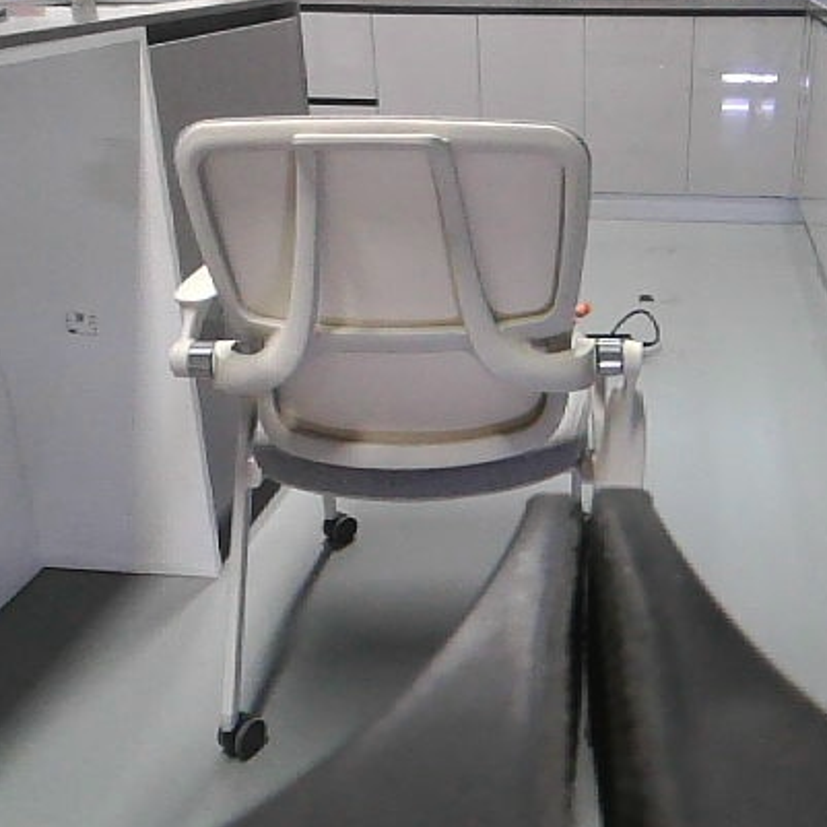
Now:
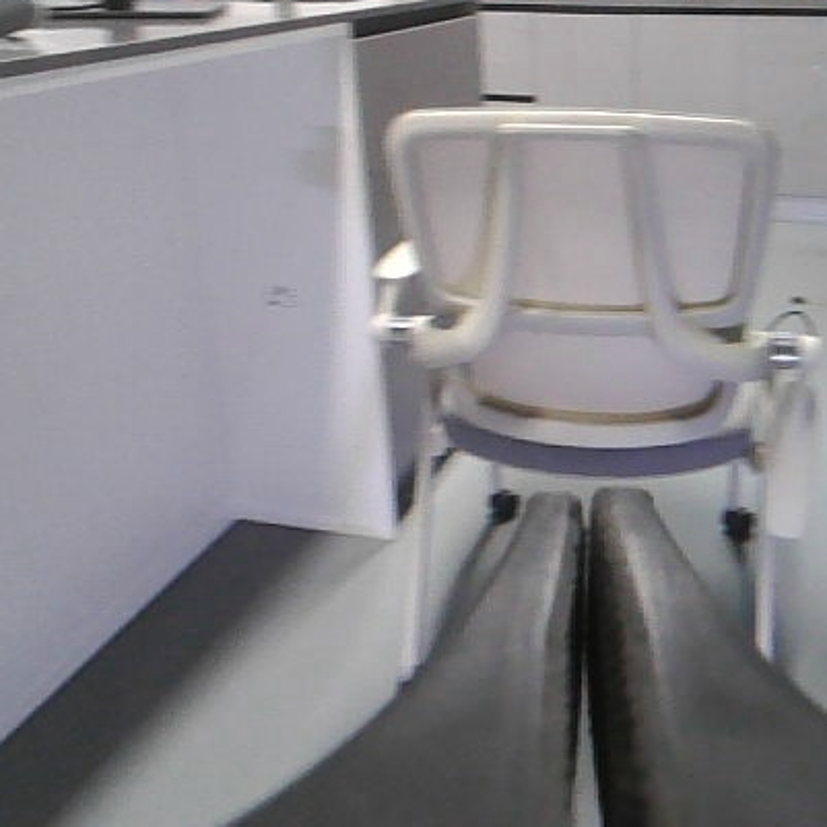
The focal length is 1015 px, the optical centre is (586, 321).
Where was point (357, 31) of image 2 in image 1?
[153, 36]
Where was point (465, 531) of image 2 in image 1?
[295, 561]
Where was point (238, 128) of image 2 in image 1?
[21, 142]
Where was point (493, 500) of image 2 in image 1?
[327, 525]
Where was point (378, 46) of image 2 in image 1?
[179, 51]
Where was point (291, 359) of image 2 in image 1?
[98, 389]
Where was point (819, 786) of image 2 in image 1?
on the gripper
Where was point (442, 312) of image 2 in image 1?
[245, 336]
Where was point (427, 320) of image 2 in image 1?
[229, 345]
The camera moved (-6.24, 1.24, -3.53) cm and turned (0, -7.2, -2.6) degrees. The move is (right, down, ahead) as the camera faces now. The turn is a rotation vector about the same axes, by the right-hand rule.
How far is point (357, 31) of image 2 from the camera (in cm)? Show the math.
Match in image 1: (153, 36)
Lens distortion: small
With the camera's turn undone = (153, 36) rotated by (0, 7.2, 2.6) degrees = (309, 33)
Shift in x = 309 - 357 = -48 px
Pixels from centre = 309 - 586 = -277 px
Depth = (focal length * move right - pixels from centre * move ahead) / shift = (1015 * (-6.24) - (-277) * (-3.53)) / (-48) = (-6333.6 - 977.81) / (-48) = -7311.41 / (-48) = 152.3 cm
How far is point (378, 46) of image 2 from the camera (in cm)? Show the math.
Match in image 1: (179, 51)
Lens distortion: small
With the camera's turn undone = (179, 51) rotated by (0, 7.2, 2.6) degrees = (333, 47)
Shift in x = 333 - 378 = -45 px
Pixels from centre = 333 - 586 = -253 px
Depth = (focal length * move right - pixels from centre * move ahead) / shift = (1015 * (-6.24) - (-253) * (-3.53)) / (-45) = (-6333.6 - 893.09) / (-45) = -7226.69 / (-45) = 160.6 cm
